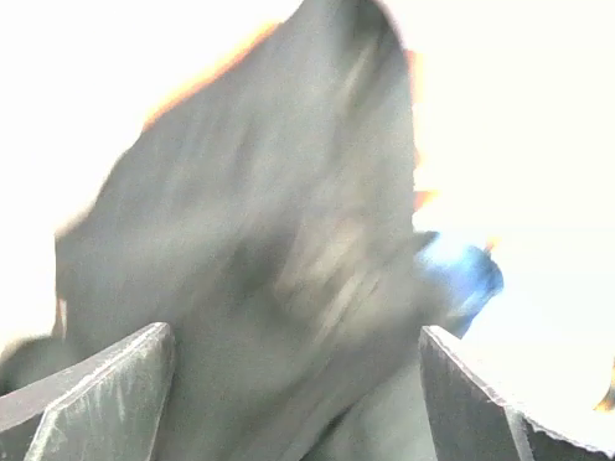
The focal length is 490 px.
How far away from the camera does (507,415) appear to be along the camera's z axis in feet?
0.258

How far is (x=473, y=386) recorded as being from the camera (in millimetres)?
95

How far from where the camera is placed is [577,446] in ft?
0.192

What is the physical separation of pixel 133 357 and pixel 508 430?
8.4cm

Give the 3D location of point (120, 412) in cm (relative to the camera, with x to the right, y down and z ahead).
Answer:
(-4.2, 4.1, 10.6)

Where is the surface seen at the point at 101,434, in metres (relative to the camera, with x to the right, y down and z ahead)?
(-0.042, 0.041, 0.097)

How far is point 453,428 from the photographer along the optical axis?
109 mm

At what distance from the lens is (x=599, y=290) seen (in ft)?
2.160

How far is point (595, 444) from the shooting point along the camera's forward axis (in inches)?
2.34

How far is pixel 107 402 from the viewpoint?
0.328 feet

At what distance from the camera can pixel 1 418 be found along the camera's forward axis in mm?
77

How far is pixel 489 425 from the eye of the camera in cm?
8.6

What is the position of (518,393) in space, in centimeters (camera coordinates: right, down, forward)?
(4.1, 3.1, 9.0)
